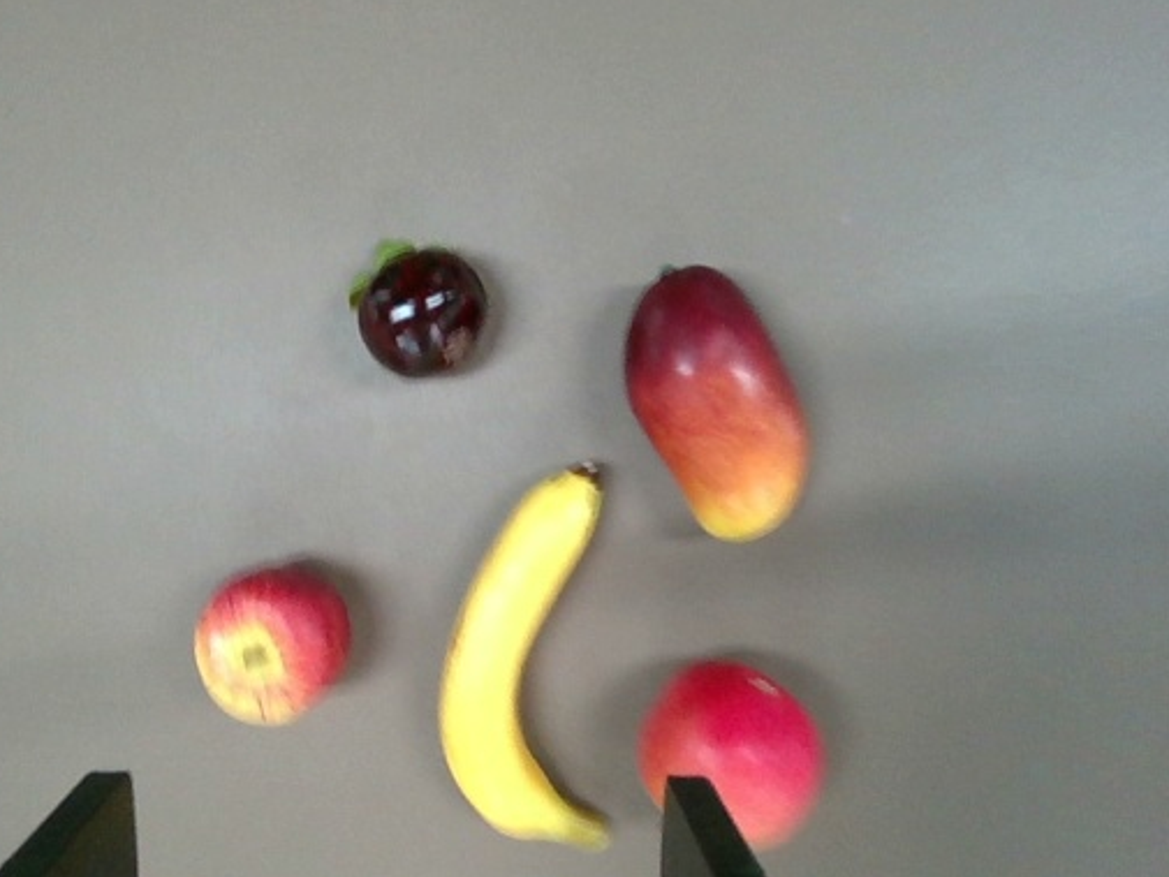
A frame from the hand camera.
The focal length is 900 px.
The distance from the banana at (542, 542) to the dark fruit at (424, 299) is 12.2 centimeters.
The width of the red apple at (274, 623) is 7.4 centimeters.
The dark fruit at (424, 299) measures 5.8 centimeters across.
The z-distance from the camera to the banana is 41.2 centimeters.
